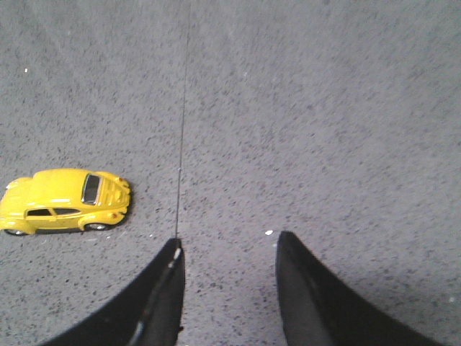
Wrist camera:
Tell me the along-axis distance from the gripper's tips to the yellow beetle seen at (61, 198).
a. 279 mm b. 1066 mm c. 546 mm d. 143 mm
d
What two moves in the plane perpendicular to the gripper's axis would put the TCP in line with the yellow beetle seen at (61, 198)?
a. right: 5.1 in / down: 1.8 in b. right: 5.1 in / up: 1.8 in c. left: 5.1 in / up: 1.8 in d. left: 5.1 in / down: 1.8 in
d
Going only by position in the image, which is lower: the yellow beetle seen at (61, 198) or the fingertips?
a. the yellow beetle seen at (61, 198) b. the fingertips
b
